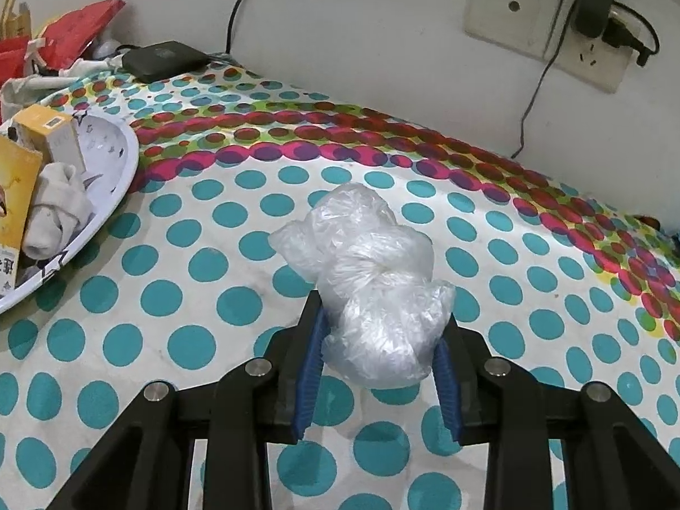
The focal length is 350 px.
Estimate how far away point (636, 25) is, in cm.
23.0
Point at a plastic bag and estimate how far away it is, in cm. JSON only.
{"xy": [370, 266], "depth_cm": 10.6}
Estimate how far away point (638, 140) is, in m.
0.291
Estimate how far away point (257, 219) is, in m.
0.217
